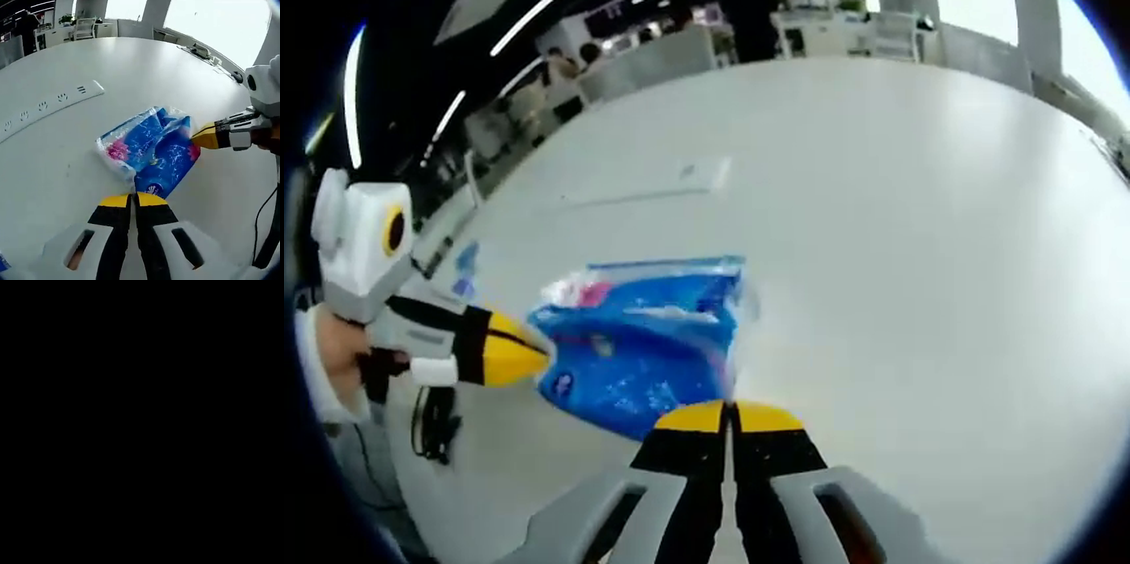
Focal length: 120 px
Estimate how far from the lens the blue plastic tissue pack near (x=150, y=152) is. Measure in millimeters. Tell me briefly.
Answer: That's 145 mm.
Camera distance of the white round desk near (x=48, y=157)? Measure in millimeters. Tell me briefly.
Answer: Close to 122 mm.
I'm checking: the white power strip near (x=42, y=116) further than 68 mm from the camera?
Answer: Yes.
What is the Euclidean distance between the white round desk near (x=48, y=157) and the white power strip near (x=42, y=116)? Measure in millimeters. Tell me briefly.
Answer: That's roughly 79 mm.
The point at (x=180, y=91) is how far from the camera? Measure in millimeters. Tell me briefly.
Answer: Maybe 287 mm.
